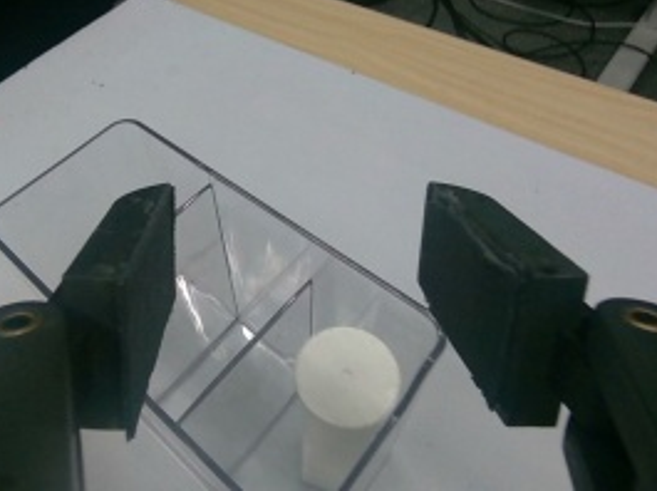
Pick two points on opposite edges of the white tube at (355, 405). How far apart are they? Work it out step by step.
Physical size ≈ 2.3 cm
Opposite edges: (307, 409), (398, 403)
Size in the image = √((398 - 307)² + (409 - 403)²) = 91 px
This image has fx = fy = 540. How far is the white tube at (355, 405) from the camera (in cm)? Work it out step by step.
Distance = focal length · physical size / size in the image = 540 · 2.3 / 91 = 13.6 cm
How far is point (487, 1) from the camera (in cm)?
144.7
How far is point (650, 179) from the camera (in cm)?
29.6
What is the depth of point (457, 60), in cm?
38.1
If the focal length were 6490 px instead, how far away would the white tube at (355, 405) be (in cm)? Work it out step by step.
Distance = focal length · physical size / size in the image = 6490 · 2.3 / 91 = 164.0 cm
